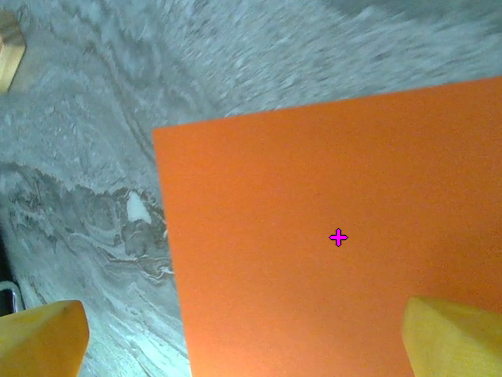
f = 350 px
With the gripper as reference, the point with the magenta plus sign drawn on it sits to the right.
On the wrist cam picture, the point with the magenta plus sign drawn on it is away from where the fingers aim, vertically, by 0.6 cm up.
